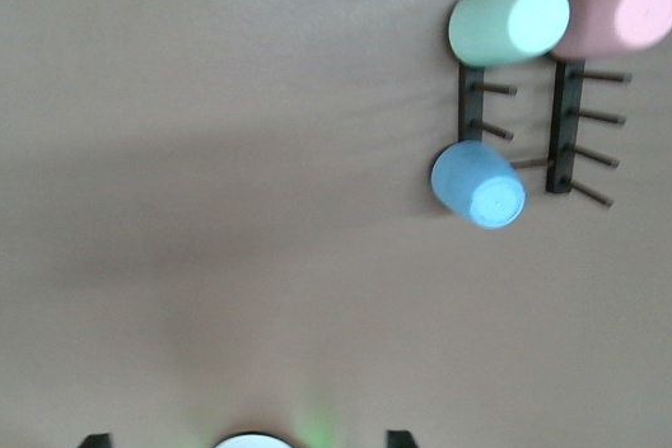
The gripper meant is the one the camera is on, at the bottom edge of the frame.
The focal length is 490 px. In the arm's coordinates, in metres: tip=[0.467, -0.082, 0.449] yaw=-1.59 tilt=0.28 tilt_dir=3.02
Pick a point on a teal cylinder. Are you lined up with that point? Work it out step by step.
Teal cylinder: at (504, 24)
Going straight down, the gripper lands at: (280, 165)
Offset right in the image ~ 0.196 m
Offset up in the image ~ 0.144 m
Image right, in the arm's axes = (cos(yaw), sin(yaw)) = (cos(-1.59), sin(-1.59)) = (-0.019, -1.000)
Image up, in the arm's axes = (-sin(yaw), cos(yaw)) = (1.000, -0.019)
Move = offset right * image right + offset up * image up = 0.196 * (-0.019, -1.000) + 0.144 * (1.000, -0.019) = (0.140, -0.199) m
Target = tip + move = (0.467, -0.082) + (0.140, -0.199) = (0.607, -0.281) m
Distance to move = sqrt(0.140**2 + (-0.199)**2) = 0.243 m
Lined up (within 0.02 m)? 0.243 >= 0.02, so no
